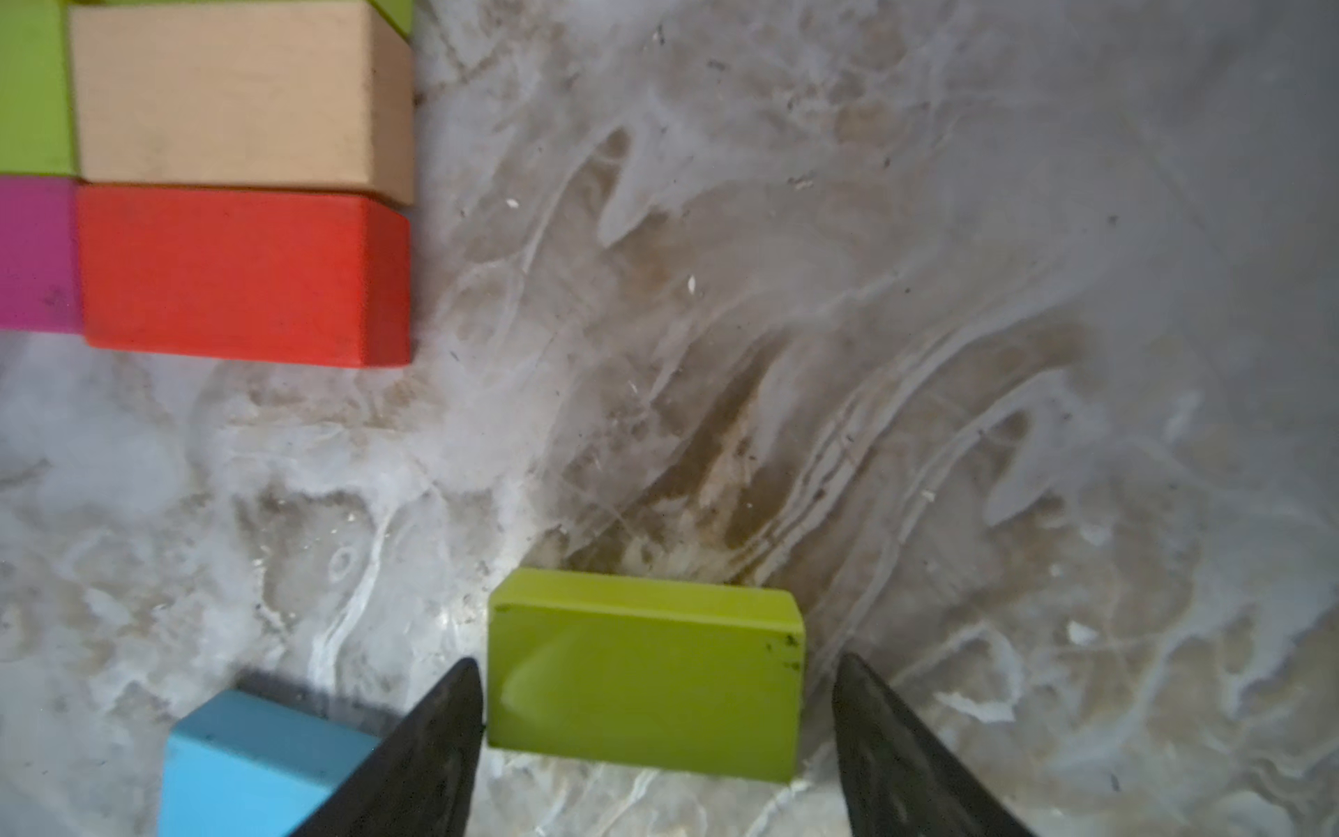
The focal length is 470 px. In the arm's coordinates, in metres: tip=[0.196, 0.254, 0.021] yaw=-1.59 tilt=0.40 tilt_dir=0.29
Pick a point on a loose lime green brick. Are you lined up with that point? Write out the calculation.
Loose lime green brick: pixel (645, 696)
Going straight down, the gripper lands at: (663, 683)
Error right in the image: about -0.003 m
Error up in the image: about 0.002 m
Image right, in the arm's axes = (cos(yaw), sin(yaw)) = (cos(-1.59), sin(-1.59)) = (-0.019, -1.000)
Image up, in the arm's axes = (-sin(yaw), cos(yaw)) = (1.000, -0.019)
Move = error right * image right + error up * image up = -0.003 * (-0.019, -1.000) + 0.002 * (1.000, -0.019) = (0.002, 0.003) m
New position = tip + move = (0.196, 0.254) + (0.002, 0.003) = (0.198, 0.257) m
Distance to move = sqrt(0.002^2 + 0.003^2) = 0.004 m
Lined up (within 0.02 m)? 0.004 < 0.02, so yes
